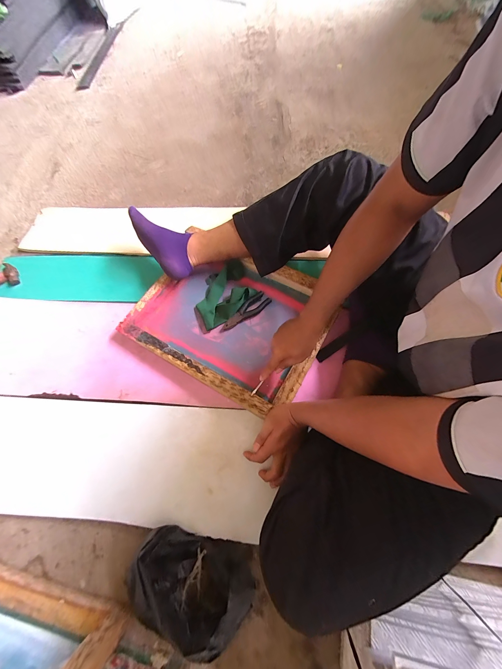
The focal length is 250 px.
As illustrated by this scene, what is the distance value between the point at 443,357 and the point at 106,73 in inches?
69.90

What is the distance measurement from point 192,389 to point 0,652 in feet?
1.505

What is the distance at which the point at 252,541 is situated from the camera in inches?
18.06

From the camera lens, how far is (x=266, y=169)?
863 mm

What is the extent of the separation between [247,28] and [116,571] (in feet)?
6.832

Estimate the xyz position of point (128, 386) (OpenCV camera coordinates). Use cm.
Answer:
(-29.3, 12.6, 59.7)

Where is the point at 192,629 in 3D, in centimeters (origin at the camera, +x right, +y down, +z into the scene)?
(-9.0, 45.6, 38.3)

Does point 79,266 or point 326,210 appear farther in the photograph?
point 79,266

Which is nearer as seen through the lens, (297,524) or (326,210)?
(297,524)

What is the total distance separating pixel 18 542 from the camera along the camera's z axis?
1.598 ft

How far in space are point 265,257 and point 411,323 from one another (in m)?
0.354

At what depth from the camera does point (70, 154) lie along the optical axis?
961 millimetres

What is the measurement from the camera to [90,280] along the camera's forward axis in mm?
720

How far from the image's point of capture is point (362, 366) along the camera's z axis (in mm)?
510

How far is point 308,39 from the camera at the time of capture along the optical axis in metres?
1.150

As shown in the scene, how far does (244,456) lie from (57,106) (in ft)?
5.225

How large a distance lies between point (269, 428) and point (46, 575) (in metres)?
0.494

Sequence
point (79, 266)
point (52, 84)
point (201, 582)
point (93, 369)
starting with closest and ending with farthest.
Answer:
1. point (201, 582)
2. point (93, 369)
3. point (79, 266)
4. point (52, 84)

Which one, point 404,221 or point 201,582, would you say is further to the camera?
point 201,582

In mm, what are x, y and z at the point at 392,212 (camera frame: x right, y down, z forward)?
(207, -178, 364)

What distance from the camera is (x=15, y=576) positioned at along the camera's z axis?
45.1cm

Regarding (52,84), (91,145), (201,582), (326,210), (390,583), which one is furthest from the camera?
(52,84)

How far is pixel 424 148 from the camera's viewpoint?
29.1cm
